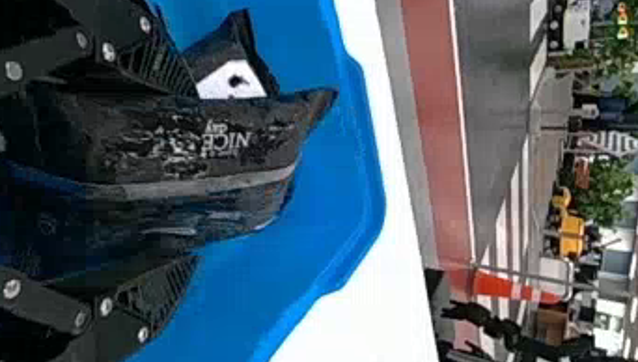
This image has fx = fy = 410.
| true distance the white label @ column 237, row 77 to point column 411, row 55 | 8.2 ft |
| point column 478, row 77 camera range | 12.1 ft |
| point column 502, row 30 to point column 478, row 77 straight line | 3.9 ft |
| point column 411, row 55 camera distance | 8.3 ft |
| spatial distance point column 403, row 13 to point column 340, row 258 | 8.0 ft |
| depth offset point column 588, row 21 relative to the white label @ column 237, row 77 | 24.3 ft |
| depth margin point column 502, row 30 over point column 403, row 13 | 6.6 ft |
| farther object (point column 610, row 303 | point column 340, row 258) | point column 610, row 303 |
